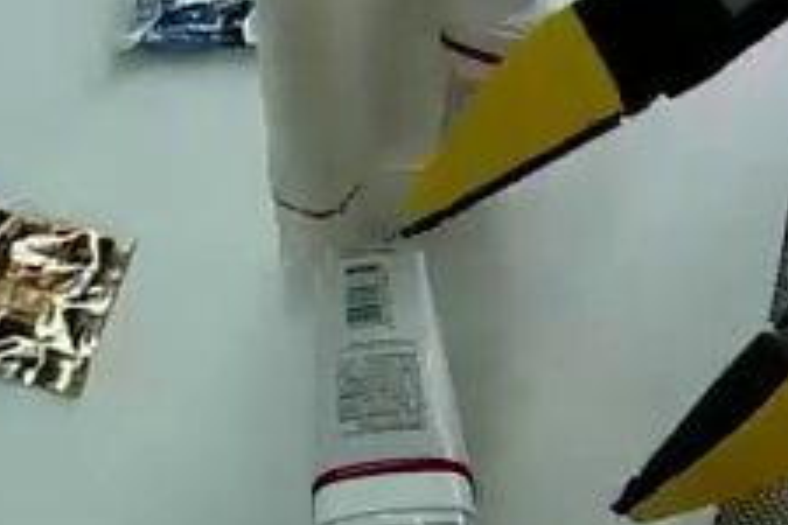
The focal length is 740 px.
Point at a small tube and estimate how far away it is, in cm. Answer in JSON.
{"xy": [390, 495], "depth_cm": 11.7}
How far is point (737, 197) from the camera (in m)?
0.29
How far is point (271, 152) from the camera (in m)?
0.21
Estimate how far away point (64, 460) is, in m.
0.21
